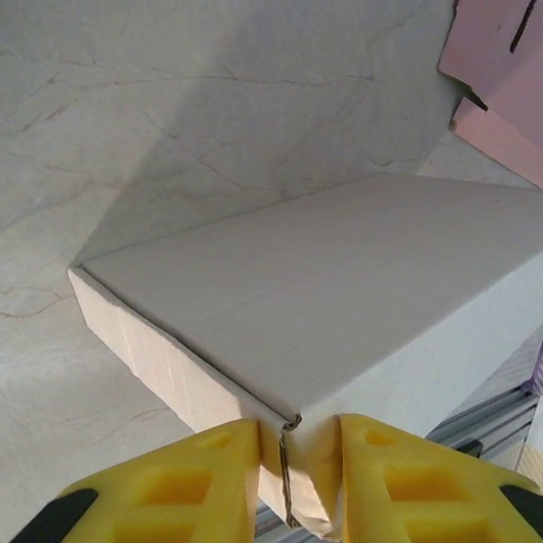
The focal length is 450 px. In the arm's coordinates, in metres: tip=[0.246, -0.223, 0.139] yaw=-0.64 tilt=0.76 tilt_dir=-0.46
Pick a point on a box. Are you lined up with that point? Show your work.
Box: at (373, 296)
Going straight down, the gripper lands at: (294, 441)
Offset right in the image: about 0.044 m
Offset up in the image: about 0.016 m
Image right, in the arm's axes = (cos(yaw), sin(yaw)) = (cos(-0.64), sin(-0.64)) = (0.802, -0.597)
Image up, in the arm's axes = (-sin(yaw), cos(yaw)) = (0.597, 0.802)
Move = offset right * image right + offset up * image up = 0.044 * (0.802, -0.597) + 0.016 * (0.597, 0.802) = (0.045, -0.013) m
Target = tip + move = (0.246, -0.223) + (0.045, -0.013) = (0.291, -0.236) m
Length of the move = sqrt(0.045^2 + (-0.013)^2) = 0.047 m
Lined up (within 0.02 m)? 0.047 >= 0.02, so no
